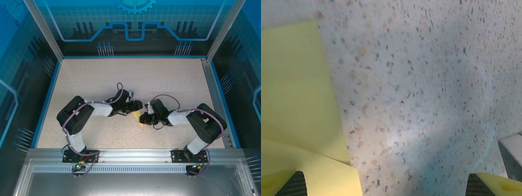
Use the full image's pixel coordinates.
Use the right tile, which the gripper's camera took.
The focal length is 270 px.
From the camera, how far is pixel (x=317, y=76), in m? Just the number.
0.101
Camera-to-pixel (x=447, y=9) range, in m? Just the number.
0.160
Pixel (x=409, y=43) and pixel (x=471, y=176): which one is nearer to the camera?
pixel (x=471, y=176)
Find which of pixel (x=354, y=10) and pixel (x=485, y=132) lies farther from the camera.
pixel (x=485, y=132)
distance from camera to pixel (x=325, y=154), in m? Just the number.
0.108
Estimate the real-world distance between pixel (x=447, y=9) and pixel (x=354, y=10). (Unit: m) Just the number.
0.071
